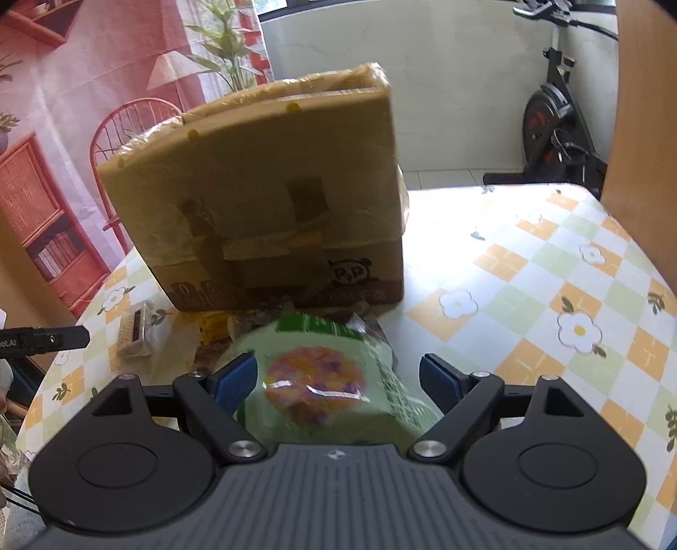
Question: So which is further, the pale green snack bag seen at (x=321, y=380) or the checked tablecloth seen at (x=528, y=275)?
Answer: the checked tablecloth

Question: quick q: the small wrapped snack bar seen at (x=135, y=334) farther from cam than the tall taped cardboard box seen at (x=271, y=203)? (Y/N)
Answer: Y

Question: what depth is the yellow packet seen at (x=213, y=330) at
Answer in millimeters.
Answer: 332 millimeters

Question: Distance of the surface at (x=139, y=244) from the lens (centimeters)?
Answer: 30.7 centimeters

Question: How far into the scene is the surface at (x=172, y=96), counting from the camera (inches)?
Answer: 35.1 inches

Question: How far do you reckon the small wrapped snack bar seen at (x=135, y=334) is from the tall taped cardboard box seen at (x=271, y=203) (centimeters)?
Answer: 25.4 centimeters

